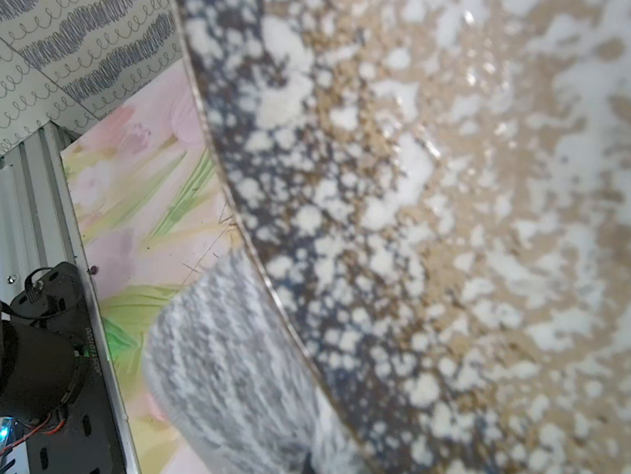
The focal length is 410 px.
<question>Is pixel (45, 337) further away from the camera than pixel (2, 102)? Yes or no?</question>
<answer>no</answer>
<question>How much is the distance from pixel (128, 109) to pixel (8, 325) in m?</question>
<answer>It comes to 0.264 m.</answer>
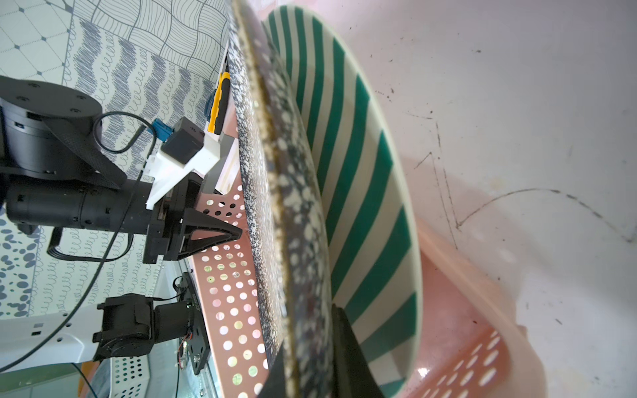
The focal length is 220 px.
<question>Is pixel (536, 177) further away from the camera than the basket near (227, 275)? Yes or no?</question>
<answer>no</answer>
<question>How much is the distance from the basket near (227, 275) to pixel (99, 27) in m?</question>
<answer>It comes to 0.543 m.</answer>
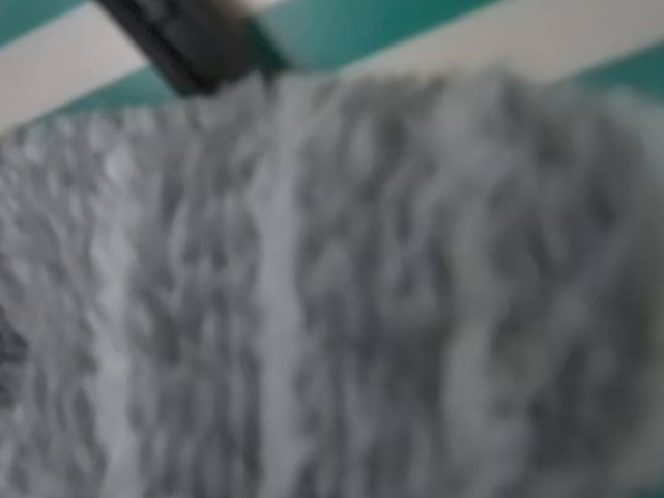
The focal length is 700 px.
<question>How much is the distance from pixel (237, 24) to pixel (192, 7) in m?</question>
<answer>It comes to 0.007 m.</answer>
